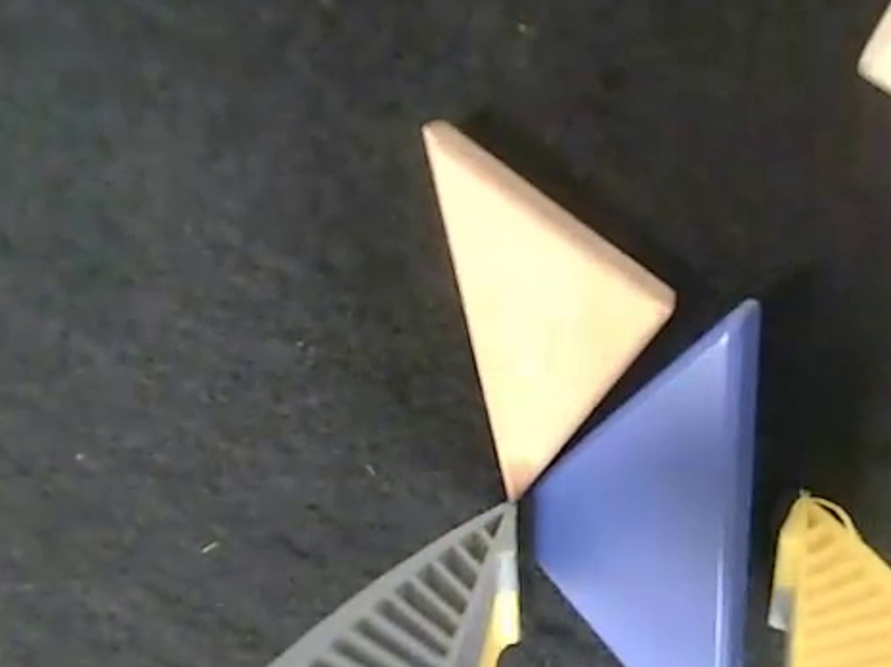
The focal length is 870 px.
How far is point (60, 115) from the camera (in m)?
0.11
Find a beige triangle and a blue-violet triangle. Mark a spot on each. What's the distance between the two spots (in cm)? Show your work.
Beige triangle: pixel (534, 314), depth ≈ 10.9 cm
Blue-violet triangle: pixel (658, 543), depth ≈ 11.3 cm
Offset in the image plane ≈ 3.3 cm
Depth offset = 11.3 - 10.9 = 0.4 cm
Distance = sqrt(offset in the image plane^2 + depth offset^2) = sqrt(3.3^2 + 0.4^2) = 3.3 cm
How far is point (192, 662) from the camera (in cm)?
14.1
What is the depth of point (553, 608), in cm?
13.1
